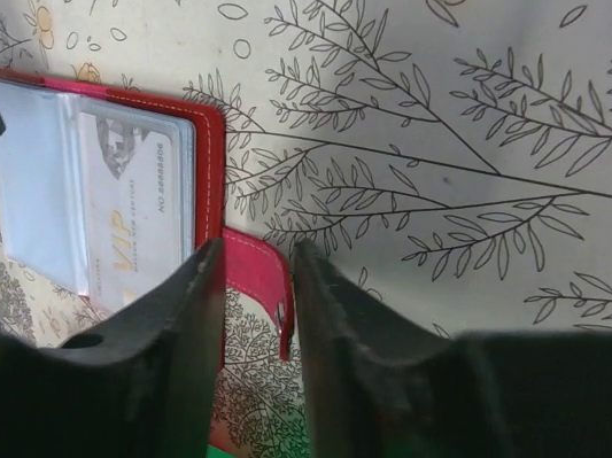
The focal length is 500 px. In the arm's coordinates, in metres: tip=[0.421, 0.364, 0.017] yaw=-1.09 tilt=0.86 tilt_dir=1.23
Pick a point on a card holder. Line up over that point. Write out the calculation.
Card holder: pixel (257, 271)
Going straight down, the gripper lands at: (279, 238)
Gap right in the picture ≈ -0.008 m
Gap up in the picture ≈ -0.014 m
Picture right, in the arm's axes = (cos(yaw), sin(yaw)) = (cos(-1.09), sin(-1.09)) = (0.462, -0.887)
Picture up, in the arm's axes = (-sin(yaw), cos(yaw)) = (0.887, 0.462)
Move = gap right × picture right + gap up × picture up = -0.008 × (0.462, -0.887) + (-0.014) × (0.887, 0.462) = (-0.016, 0.001) m
Target = tip + move = (0.421, 0.364) + (-0.016, 0.001) = (0.405, 0.365) m
Length of the move = √((-0.016)² + 0.001²) = 0.016 m
Already lined up (within 0.02 m)? 0.016 < 0.02, so yes
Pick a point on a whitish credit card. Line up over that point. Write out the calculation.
Whitish credit card: pixel (129, 141)
Going straight down, the gripper lands at: (279, 238)
Gap right in the picture ≈ -0.059 m
Gap up in the picture ≈ 0.026 m
Picture right, in the arm's axes = (cos(yaw), sin(yaw)) = (cos(-1.09), sin(-1.09)) = (0.462, -0.887)
Picture up, in the arm's axes = (-sin(yaw), cos(yaw)) = (0.887, 0.462)
Move = gap right × picture right + gap up × picture up = -0.059 × (0.462, -0.887) + 0.026 × (0.887, 0.462) = (-0.004, 0.064) m
Target = tip + move = (0.421, 0.364) + (-0.004, 0.064) = (0.417, 0.428) m
Length of the move = √((-0.004)² + 0.064²) = 0.064 m
Already lined up (within 0.02 m)? 0.064 ≥ 0.02, so no
